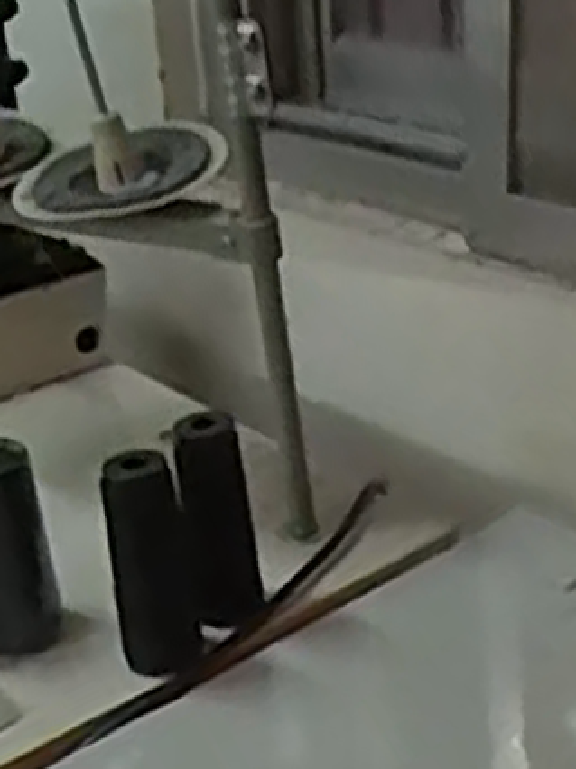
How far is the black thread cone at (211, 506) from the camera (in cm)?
77.4
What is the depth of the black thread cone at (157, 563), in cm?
75.0
